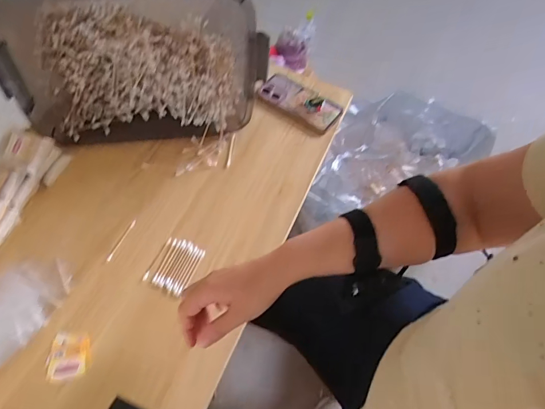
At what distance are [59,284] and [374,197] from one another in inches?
37.58

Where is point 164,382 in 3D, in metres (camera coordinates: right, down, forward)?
(-0.136, 0.222, 0.472)

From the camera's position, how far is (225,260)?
2.054ft

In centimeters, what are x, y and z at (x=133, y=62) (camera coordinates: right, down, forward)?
(-23.9, -24.4, 64.7)

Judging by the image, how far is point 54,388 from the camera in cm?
45.9

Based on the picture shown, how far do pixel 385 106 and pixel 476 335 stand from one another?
1133mm

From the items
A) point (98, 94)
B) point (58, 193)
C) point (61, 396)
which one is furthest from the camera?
point (98, 94)

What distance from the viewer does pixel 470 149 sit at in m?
1.19

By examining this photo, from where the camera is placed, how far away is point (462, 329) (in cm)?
22.6

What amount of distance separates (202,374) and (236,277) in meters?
0.15

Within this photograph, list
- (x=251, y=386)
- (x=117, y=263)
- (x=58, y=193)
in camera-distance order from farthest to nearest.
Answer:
(x=251, y=386) > (x=58, y=193) > (x=117, y=263)

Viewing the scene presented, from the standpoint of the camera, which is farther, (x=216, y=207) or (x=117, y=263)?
(x=216, y=207)

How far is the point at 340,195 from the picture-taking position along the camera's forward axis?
1190 mm

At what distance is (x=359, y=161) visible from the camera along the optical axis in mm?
1216

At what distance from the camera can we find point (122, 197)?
61.5cm

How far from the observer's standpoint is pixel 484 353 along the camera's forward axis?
8.11 inches

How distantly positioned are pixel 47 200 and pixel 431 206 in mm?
563

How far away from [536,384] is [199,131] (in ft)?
1.98

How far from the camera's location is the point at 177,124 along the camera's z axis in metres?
0.69

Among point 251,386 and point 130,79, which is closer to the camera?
point 130,79

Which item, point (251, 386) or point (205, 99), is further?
point (251, 386)

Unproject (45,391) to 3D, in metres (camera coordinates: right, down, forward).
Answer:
(-0.278, 0.229, 0.456)

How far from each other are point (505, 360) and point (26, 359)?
20.69 inches
